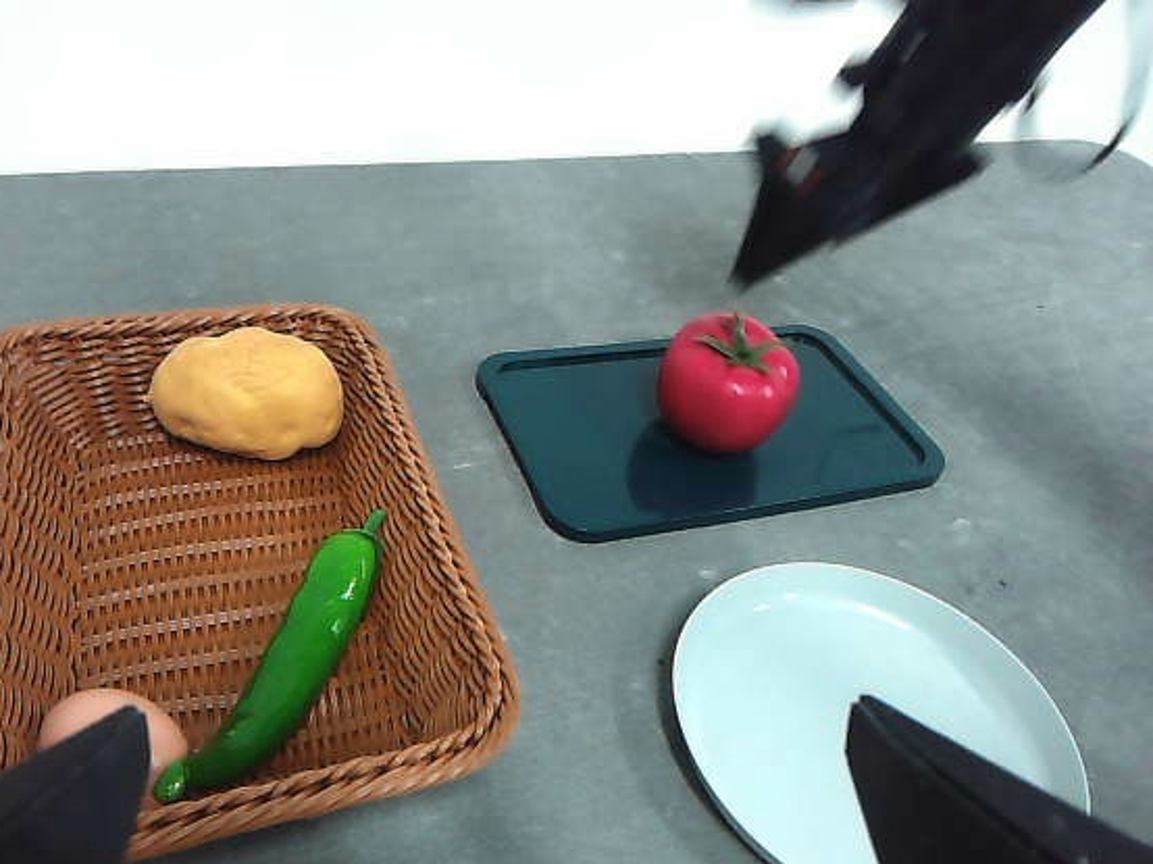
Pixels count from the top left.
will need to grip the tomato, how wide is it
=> 7.9 centimeters
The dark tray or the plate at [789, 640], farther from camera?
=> the dark tray
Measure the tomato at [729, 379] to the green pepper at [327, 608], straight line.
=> 26.6 centimeters
